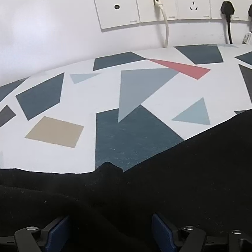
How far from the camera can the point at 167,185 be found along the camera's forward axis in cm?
16.1

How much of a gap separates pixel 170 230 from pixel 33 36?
0.48 m

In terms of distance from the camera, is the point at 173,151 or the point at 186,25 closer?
the point at 173,151

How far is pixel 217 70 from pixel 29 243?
1.249ft

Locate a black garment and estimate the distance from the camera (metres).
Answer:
[224,166], 0.168 metres

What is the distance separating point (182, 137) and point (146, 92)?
111 mm

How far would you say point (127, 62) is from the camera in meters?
0.43

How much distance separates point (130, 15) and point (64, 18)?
140 mm

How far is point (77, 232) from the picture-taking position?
0.13 metres

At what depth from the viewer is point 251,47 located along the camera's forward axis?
1.508ft

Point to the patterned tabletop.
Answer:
(68, 99)

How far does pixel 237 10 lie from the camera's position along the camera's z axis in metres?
0.44

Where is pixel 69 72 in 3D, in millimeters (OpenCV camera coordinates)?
(-115, -115, 442)

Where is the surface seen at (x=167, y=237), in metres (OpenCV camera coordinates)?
(0.021, 0.054, 0.096)

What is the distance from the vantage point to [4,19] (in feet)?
1.32

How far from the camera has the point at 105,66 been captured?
1.413 ft

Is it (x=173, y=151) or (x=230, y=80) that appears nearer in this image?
(x=173, y=151)

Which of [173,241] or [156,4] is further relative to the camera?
[156,4]

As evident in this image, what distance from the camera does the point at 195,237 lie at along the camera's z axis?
3.19 inches
